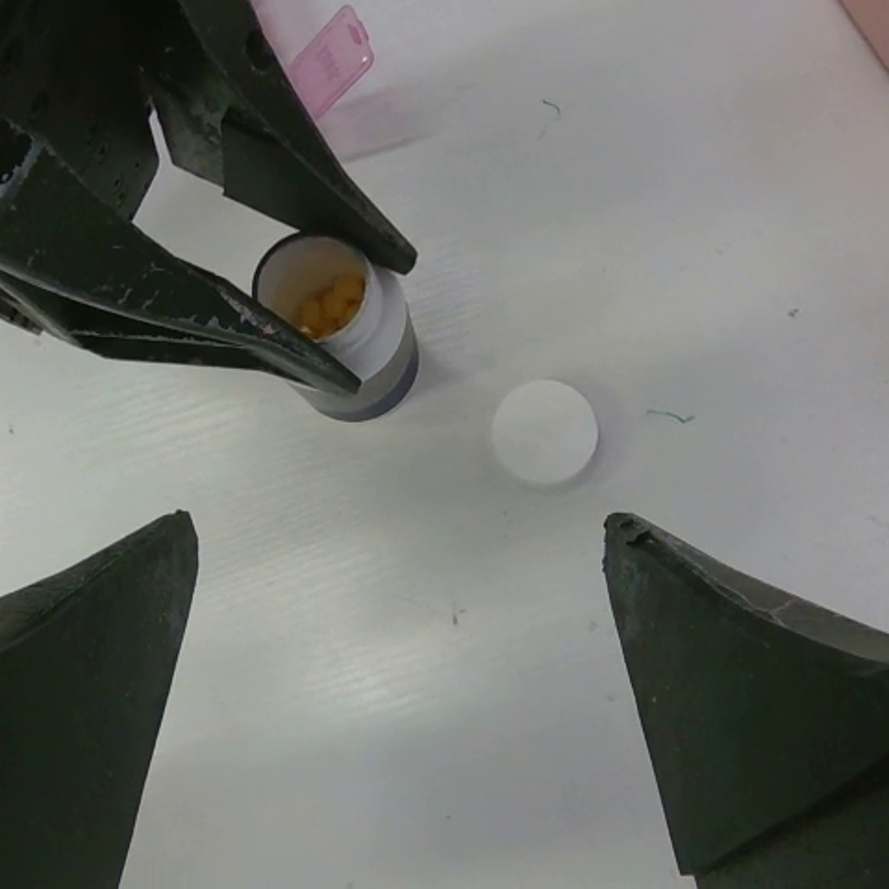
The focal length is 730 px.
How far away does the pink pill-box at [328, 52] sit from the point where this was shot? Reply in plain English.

Approximately 10.8 inches.

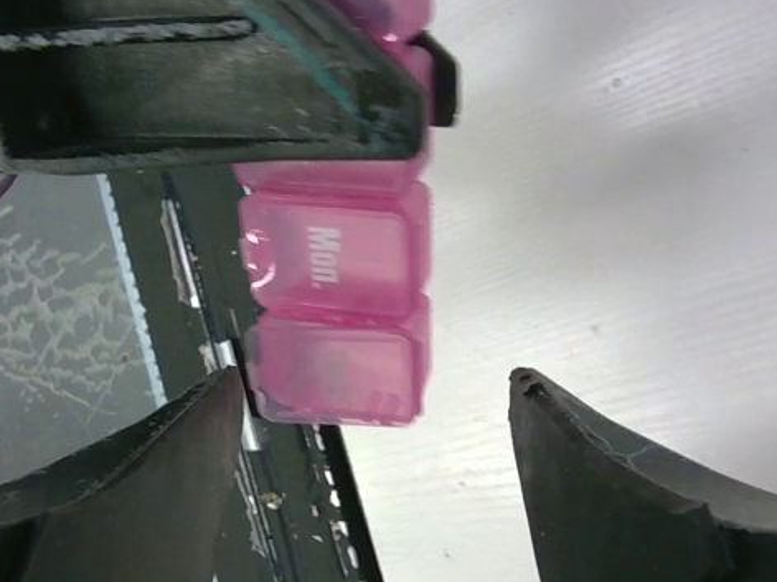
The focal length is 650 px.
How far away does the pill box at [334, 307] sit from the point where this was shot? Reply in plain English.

Approximately 5.6 inches.

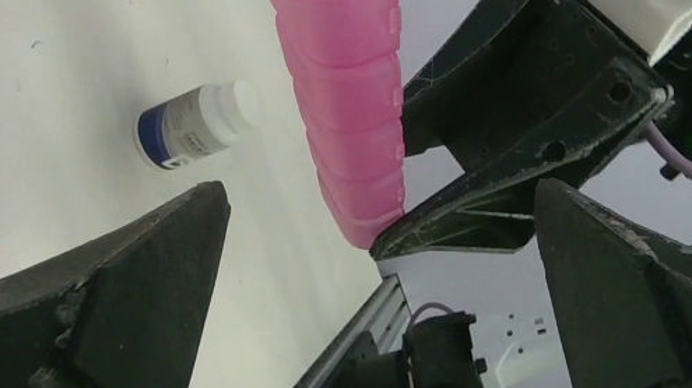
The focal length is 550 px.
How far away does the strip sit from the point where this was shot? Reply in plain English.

Approximately 5.6 inches.

